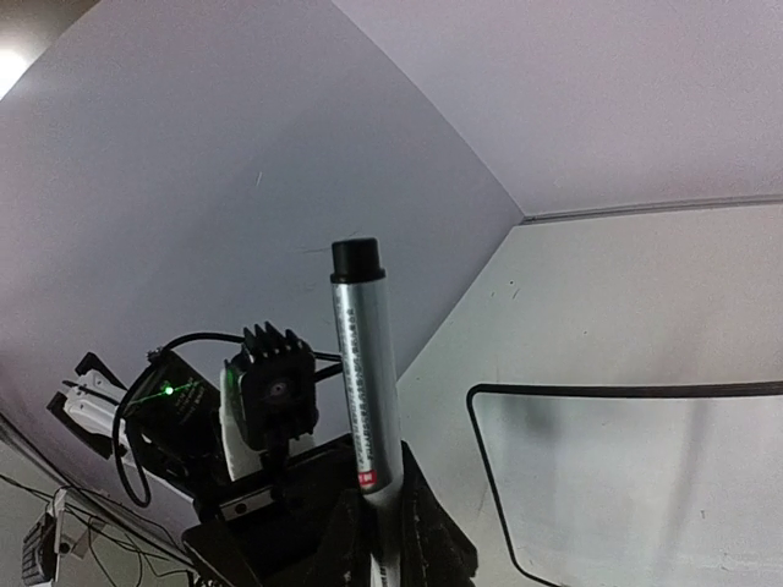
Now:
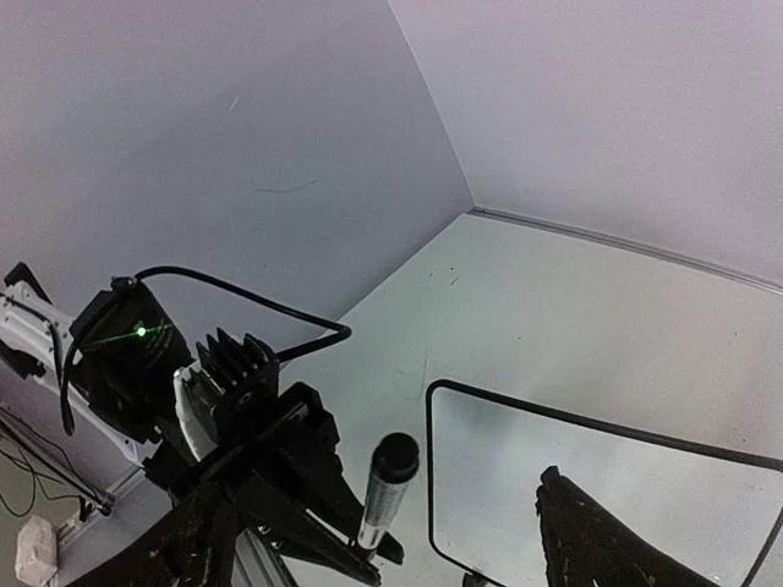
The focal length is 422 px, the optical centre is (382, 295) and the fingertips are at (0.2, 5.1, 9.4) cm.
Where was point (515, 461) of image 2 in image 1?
[579, 456]
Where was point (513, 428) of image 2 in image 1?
[569, 420]
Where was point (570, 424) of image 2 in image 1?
[629, 400]
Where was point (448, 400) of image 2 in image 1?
[492, 406]
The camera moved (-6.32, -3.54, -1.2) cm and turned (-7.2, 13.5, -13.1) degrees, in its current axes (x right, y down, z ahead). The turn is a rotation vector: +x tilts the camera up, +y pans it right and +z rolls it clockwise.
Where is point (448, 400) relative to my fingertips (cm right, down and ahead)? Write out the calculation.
Same point in image 1: (492, 406)
Lens distortion: small
Without the rotation = (492, 406) rotated by (7.2, -13.5, 13.1) degrees = (369, 359)
Parallax in x = 369 − 448 = -79 px
Pixels from centre = 369 − 382 = -13 px
Depth = (focal length × move right − pixels from centre × move ahead) / parallax = (422 × (-6.32) − (-13) × (-1.2)) / (-79) = (-2667.04 − 15.6) / (-79) = -2682.64 / (-79) = 34.0 cm
Right of the camera ≈ 5.5 cm
Down from the camera ≈ 8.7 cm
From the fingertips = (right, down, depth) − fingertips = (5.5, 8.7, 34.0) − (0.2, 5.1, 9.4) = (5.3, 3.6, 24.6) cm
If I closed now, would that point be between the fingertips? no
